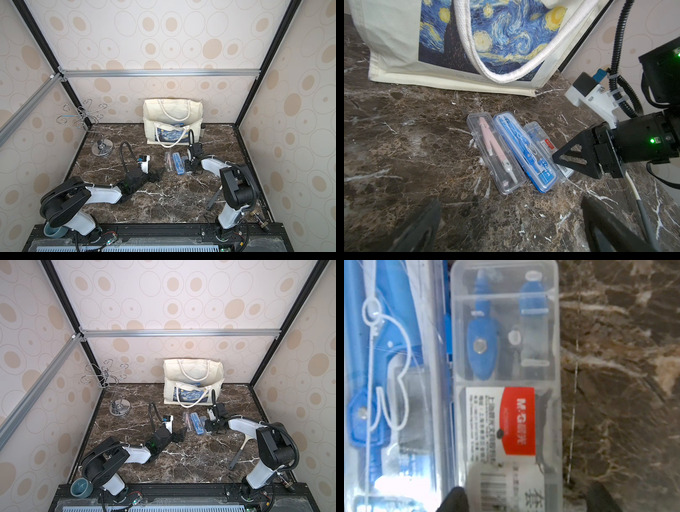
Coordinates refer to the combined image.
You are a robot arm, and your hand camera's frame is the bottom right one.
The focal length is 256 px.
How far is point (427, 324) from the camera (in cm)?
10.1
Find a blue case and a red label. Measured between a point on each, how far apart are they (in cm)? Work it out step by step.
Blue case: at (384, 347), depth ≈ 10.3 cm
Red label: at (519, 422), depth ≈ 9.4 cm
Difference across the image ≈ 6.1 cm
Depth difference = 10.3 − 9.4 = 0.9 cm
Total distance = √(difference across the image² + depth difference²) = √(6.1² + 0.9²) = 6.2 cm
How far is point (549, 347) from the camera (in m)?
0.09
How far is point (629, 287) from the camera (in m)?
0.10
